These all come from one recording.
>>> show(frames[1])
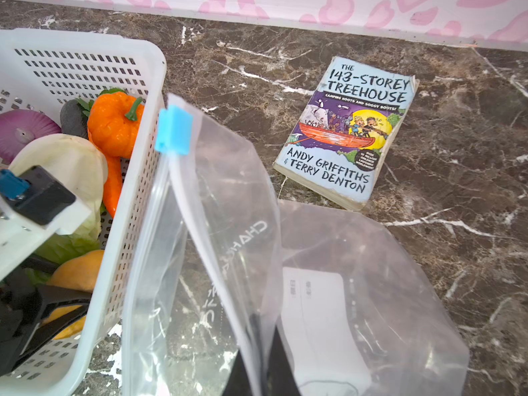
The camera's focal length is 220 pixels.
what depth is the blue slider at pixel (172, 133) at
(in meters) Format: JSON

{"answer_m": 0.08}

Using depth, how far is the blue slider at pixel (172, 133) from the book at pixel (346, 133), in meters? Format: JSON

{"answer_m": 0.29}

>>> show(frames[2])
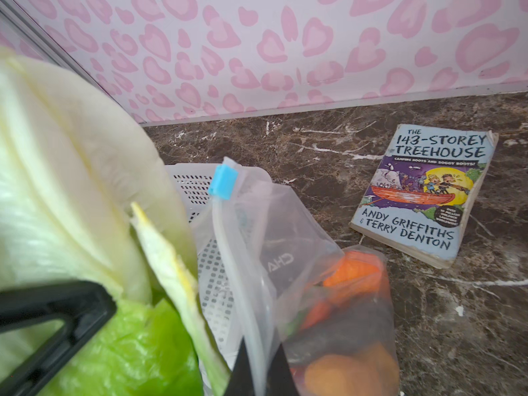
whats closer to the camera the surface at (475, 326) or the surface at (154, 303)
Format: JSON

{"answer": "surface at (154, 303)"}

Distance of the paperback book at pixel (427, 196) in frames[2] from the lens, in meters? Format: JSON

{"answer_m": 0.33}

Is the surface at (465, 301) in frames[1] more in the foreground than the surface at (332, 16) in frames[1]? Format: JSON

{"answer": true}

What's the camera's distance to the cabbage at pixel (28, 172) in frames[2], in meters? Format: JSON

{"answer_m": 0.06}

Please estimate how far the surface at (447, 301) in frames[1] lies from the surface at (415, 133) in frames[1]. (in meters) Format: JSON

{"answer_m": 0.22}

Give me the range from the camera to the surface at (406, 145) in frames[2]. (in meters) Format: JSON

{"answer_m": 0.38}

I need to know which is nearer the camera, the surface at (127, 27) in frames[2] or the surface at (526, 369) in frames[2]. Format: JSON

{"answer": "surface at (526, 369) in frames[2]"}

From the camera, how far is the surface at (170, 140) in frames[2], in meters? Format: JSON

{"answer_m": 0.64}

